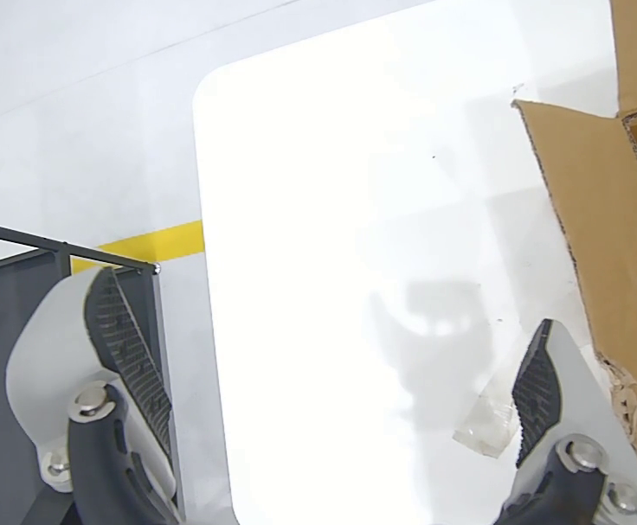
I'd like the distance from the camera to the tabletop at <334, 170>. Give it in centimeters. 49.5
Which of the two, the spot at <15, 322> or the spot at <632, 508>, is further from the camera? spot at <15, 322>
Tell me how far into the scene the spot at <151, 111> sits, measured from the camera. Give it in centimeters. 134.0
What depth would a depth sensor at the camera report for the spot at <528, 196> in centimeters? 43.9
How far into the scene is the spot at <601, 153>, counting from the camera in centimeters? 25.3
Check: the spot at <125, 17> nearer than 80 centimetres to camera? no
What is the distance between the camera and the spot at <215, 464> in centimeters? 108.4
How much is the distance from the tabletop at <334, 170> to the spot at <15, 322> in centimeters? 90.0
